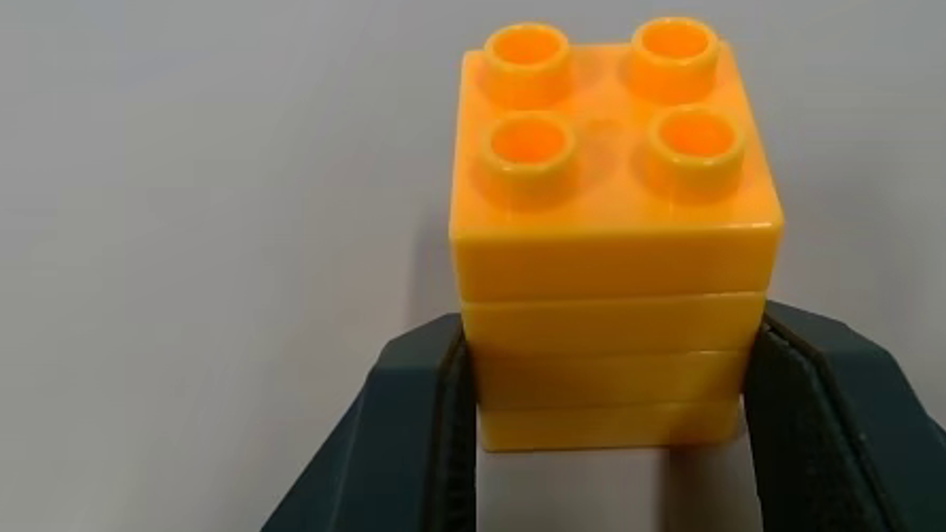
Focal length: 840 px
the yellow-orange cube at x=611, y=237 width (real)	3.1 centimetres
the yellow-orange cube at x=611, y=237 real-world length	4.7 centimetres
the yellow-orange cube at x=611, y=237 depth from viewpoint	7.8 centimetres
